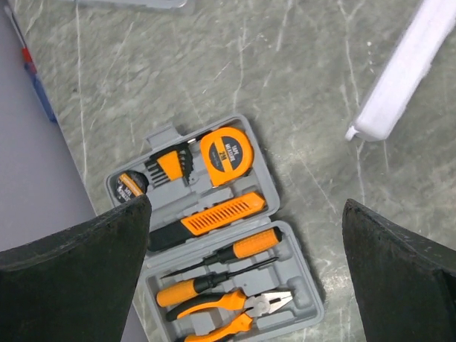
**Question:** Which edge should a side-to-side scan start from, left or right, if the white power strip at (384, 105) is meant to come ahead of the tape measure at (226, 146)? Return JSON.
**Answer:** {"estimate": "right"}

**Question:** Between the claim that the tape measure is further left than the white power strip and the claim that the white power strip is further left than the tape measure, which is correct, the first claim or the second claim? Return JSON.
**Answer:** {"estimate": "the first claim"}

